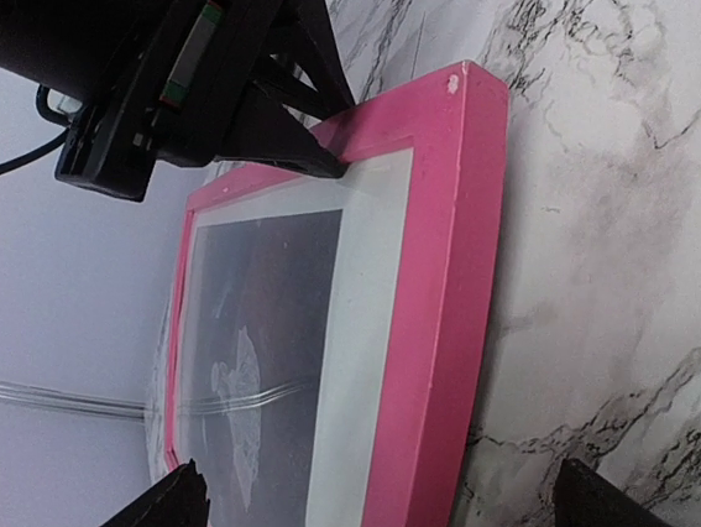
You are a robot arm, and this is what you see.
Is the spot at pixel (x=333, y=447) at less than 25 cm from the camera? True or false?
True.

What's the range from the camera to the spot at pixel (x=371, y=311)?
13.9 cm.

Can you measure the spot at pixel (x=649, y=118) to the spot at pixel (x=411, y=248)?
8.7 cm.

